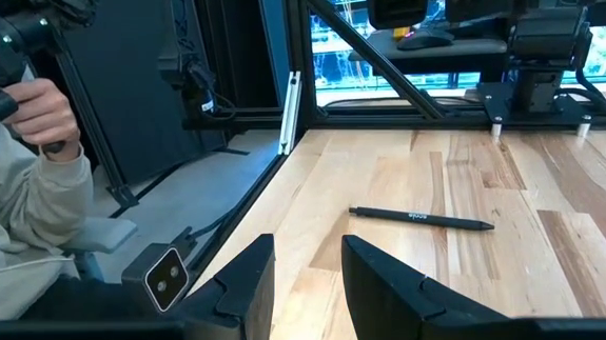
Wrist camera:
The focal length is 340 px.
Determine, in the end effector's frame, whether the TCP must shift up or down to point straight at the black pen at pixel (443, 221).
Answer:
down
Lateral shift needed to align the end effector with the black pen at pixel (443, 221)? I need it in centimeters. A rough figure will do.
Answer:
16 centimeters to the right
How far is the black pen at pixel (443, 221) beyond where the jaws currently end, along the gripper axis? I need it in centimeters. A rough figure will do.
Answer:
23 centimeters
